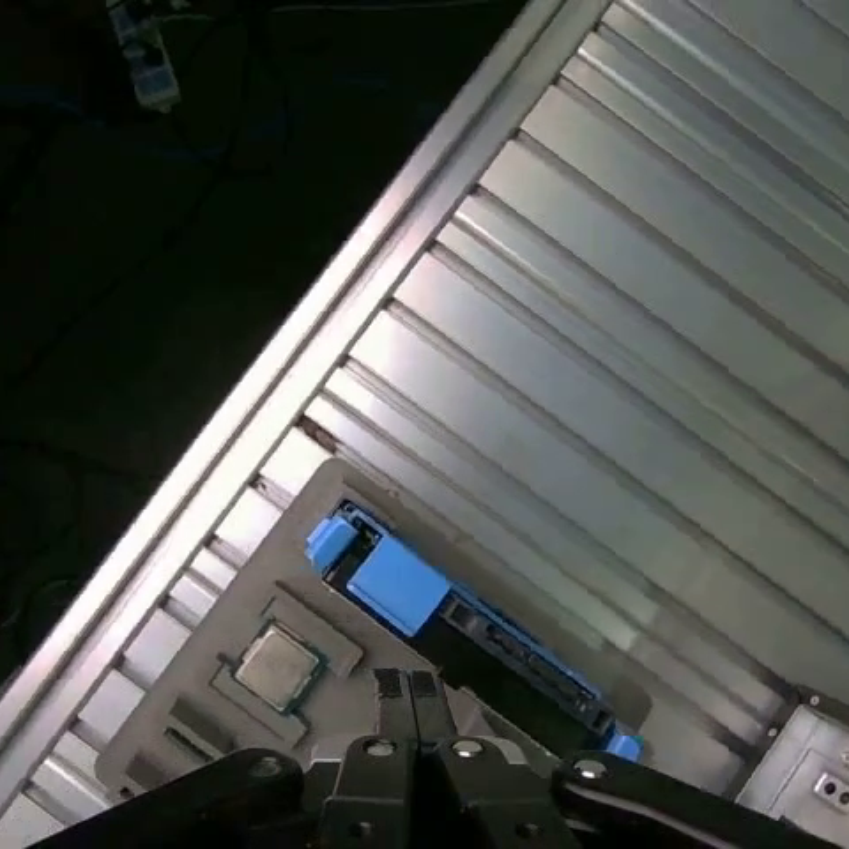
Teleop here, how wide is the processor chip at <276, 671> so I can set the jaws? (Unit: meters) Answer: 0.035
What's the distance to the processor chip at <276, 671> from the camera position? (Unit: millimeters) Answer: 350
